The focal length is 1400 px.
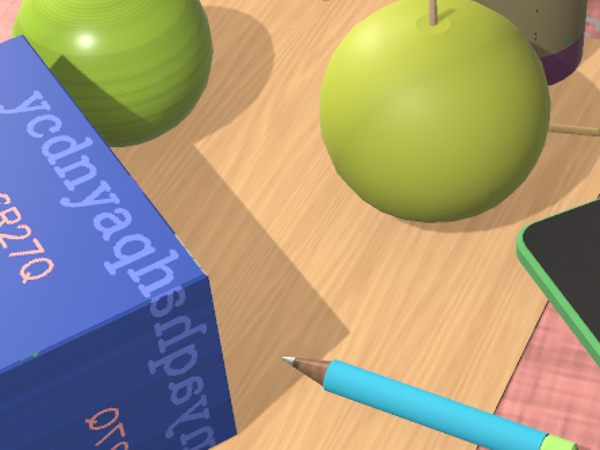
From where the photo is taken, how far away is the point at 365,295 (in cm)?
46.7

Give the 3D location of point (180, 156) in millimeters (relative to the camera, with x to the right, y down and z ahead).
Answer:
(-44, -26, 523)

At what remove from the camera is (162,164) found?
1.709ft

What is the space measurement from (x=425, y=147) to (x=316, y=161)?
0.082 meters

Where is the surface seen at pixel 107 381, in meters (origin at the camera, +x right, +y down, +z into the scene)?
(-0.053, 0.043, 0.383)

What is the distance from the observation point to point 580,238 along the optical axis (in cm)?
46.6

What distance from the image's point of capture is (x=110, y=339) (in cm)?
37.4

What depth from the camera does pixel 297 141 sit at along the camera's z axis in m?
0.524

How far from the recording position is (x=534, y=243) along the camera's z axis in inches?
18.35

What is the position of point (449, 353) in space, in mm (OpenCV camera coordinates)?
(48, 41, 446)

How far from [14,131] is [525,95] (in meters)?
0.160

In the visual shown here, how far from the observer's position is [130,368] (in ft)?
1.263

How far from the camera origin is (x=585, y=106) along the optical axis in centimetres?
52.6

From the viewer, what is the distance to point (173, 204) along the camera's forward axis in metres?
0.505
